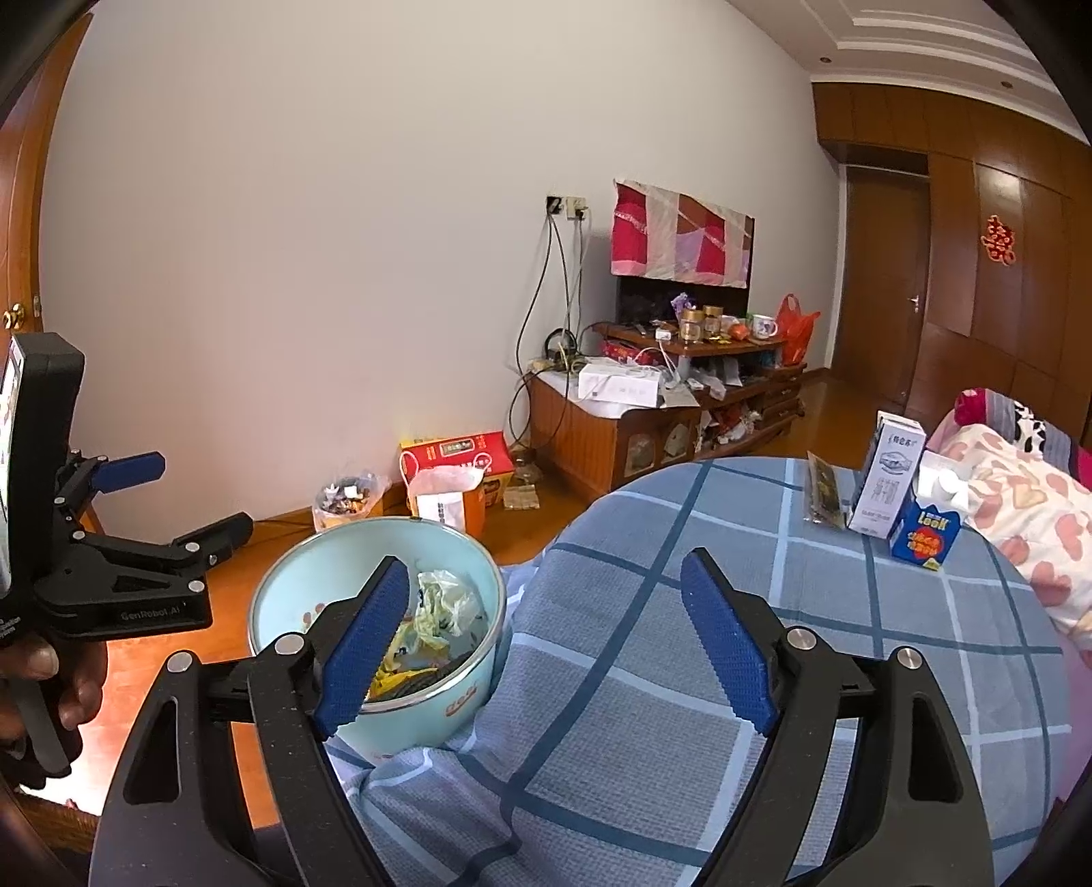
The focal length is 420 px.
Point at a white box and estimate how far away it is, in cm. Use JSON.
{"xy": [605, 380], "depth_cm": 124.3}
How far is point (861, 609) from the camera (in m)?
0.27
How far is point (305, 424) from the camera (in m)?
1.24
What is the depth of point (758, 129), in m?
1.81
